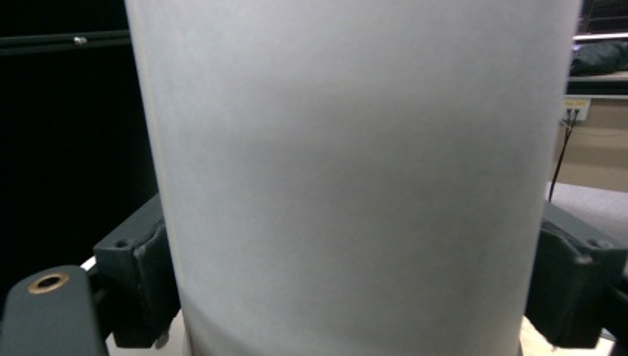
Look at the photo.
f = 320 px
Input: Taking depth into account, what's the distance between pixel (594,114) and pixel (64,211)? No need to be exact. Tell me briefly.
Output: About 175 cm apart.
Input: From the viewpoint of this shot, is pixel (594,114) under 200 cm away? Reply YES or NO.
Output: YES
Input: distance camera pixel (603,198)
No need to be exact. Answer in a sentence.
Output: Pixel (603,198) sits about 124 cm away.
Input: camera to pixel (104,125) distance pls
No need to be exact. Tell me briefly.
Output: About 92 cm from the camera.
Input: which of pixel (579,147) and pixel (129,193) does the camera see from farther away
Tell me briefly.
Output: Pixel (579,147), I'd say.
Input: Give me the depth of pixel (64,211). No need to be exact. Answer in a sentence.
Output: I'd say 88 cm.
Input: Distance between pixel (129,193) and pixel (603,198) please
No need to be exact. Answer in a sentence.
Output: My estimate is 173 cm.
